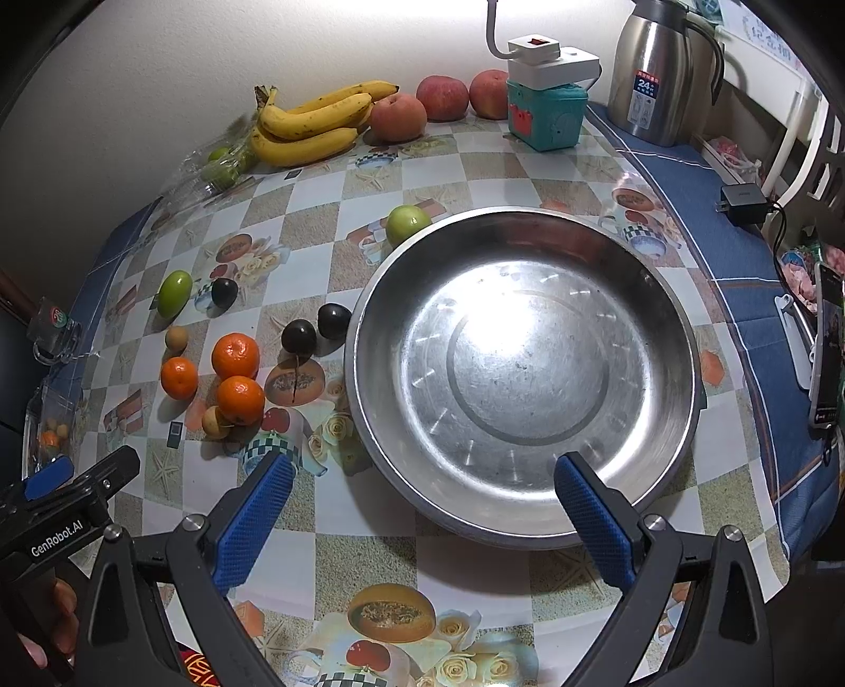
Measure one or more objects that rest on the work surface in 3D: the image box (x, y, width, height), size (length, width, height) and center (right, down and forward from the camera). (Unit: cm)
1. black plum: [281, 319, 36, 39]; [2.7, 2.2, 1.7]; [-9.4, -0.4, 23.6] cm

